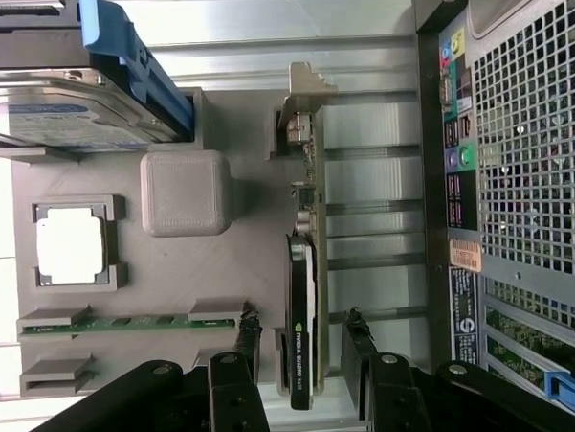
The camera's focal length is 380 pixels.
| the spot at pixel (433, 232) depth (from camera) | 26.0cm |
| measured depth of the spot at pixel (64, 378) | 24.0cm |
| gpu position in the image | (303, 298) |
